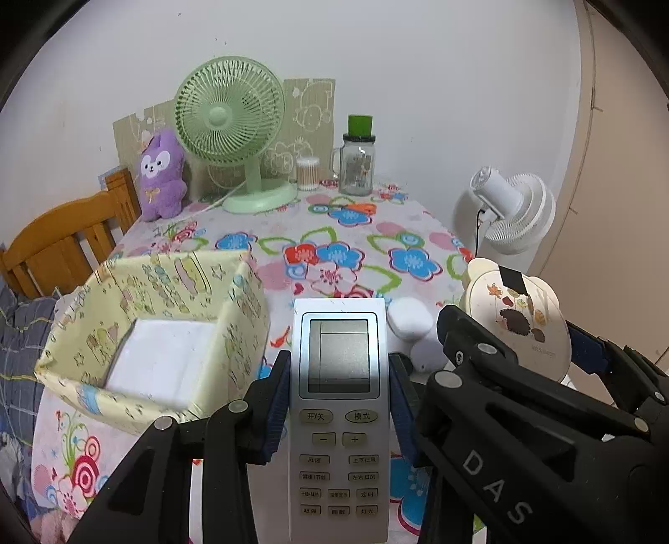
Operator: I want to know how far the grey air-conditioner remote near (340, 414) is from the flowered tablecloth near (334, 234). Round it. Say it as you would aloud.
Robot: Thirty-six centimetres.
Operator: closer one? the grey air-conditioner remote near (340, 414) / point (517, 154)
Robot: The grey air-conditioner remote near (340, 414).
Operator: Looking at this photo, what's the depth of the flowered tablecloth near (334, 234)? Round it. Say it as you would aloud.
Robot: Forty-two centimetres.
